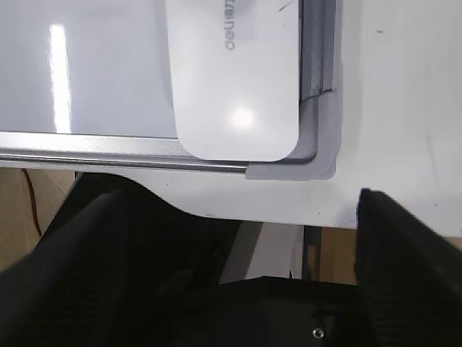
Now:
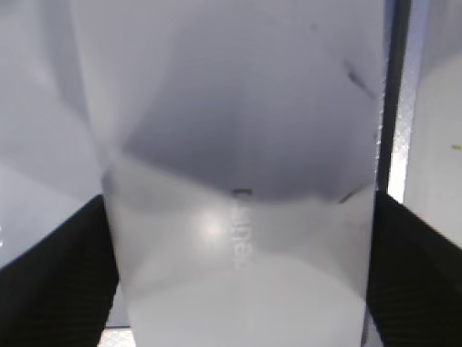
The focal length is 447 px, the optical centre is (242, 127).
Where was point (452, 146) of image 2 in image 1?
[376, 31]
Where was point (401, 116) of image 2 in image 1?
[341, 6]
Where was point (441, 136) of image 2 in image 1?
[369, 23]
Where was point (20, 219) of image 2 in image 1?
[122, 59]
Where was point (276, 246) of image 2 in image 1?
[247, 37]
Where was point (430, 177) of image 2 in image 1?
[365, 53]
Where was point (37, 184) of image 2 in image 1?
[134, 37]
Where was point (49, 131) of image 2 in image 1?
[144, 4]
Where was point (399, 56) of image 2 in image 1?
out of view
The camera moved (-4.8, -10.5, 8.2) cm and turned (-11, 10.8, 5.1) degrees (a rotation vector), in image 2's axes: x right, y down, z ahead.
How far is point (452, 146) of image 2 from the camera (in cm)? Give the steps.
In image 1: (376, 31)
Lens distortion: small
Without the rotation = (376, 31) rotated by (11, -10.8, -5.1) degrees = (280, -67)
Disparity in y = -67 − 146 = -213 px
Pixels from centre = -67 − 127 = -194 px
Depth = (focal length × move down − pixels from centre × move ahead) / disparity = (447 × (-10.5) − (-194) × 8.2) / (-213) = (-4693.5 − (-1590.8)) / (-213) = -3102.7 / (-213) = 14.6 cm
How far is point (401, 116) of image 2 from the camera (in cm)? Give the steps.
In image 1: (341, 6)
Lens distortion: small
Without the rotation = (341, 6) rotated by (11, -10.8, -5.1) degrees = (244, -94)
Disparity in y = -94 − 116 = -210 px
Pixels from centre = -94 − 127 = -221 px
Depth = (focal length × move down − pixels from centre × move ahead) / disparity = (447 × (-10.5) − (-221) × 8.2) / (-210) = (-4693.5 − (-1812.2)) / (-210) = -2881.3 / (-210) = 13.7 cm
